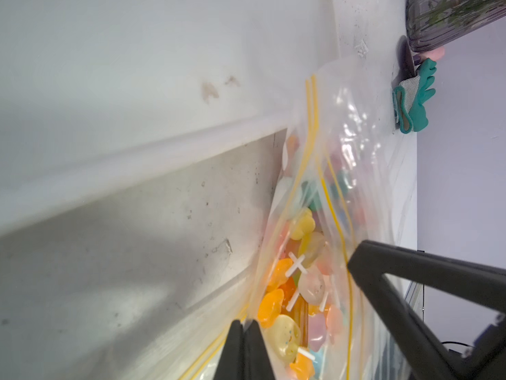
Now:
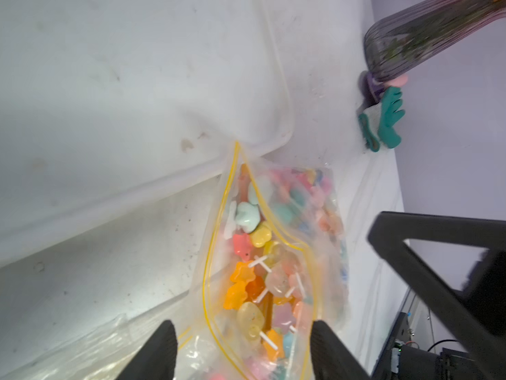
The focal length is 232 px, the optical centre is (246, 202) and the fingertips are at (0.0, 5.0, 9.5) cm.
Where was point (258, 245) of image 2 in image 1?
[295, 237]
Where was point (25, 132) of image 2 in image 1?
out of view
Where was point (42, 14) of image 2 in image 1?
out of view
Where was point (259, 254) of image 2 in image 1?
[294, 250]
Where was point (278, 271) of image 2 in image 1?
[314, 273]
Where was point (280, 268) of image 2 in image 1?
[316, 269]
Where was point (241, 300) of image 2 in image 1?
[276, 313]
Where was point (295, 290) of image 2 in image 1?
[329, 295]
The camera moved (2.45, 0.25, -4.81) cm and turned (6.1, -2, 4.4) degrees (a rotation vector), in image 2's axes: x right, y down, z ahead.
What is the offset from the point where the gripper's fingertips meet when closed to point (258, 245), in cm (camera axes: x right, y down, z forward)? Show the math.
Match in image 1: (295, 237)
Lens distortion: small
With the camera's turn undone = (295, 237) rotated by (-6.1, 2, -4.4) degrees = (308, 259)
Shift in x = 308 - 258 = 50 px
Pixels from centre = 308 - 246 = 62 px
Depth = (focal length × move right - pixels from centre × move ahead) / shift = (232 × 2.45 - 62 × (-4.81)) / 50 = (568.4 - (-298.22)) / 50 = 866.62 / 50 = 17.3 cm
Right of the camera ≈ 0.9 cm
Down from the camera ≈ 3.0 cm
From the fingertips = (right, down, depth) - fingertips = (0.9, 3.0, 17.3) - (0.0, 5.0, 9.5) = (0.9, -2.0, 7.8) cm
Would closing now pinch that exact spot? no
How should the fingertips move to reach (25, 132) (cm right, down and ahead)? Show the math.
Match in image 1: out of view, so can't triangulate
Depth ≈ 10.2 cm
Right of the camera ≈ -9.8 cm
Down from the camera ≈ -2.9 cm
From the fingertips = (right, down, depth) - fingertips = (-9.8, -2.9, 10.2) - (0.0, 5.0, 9.5) = (-9.8, -7.9, 0.7) cm
Would closing now pinch that exact spot? no
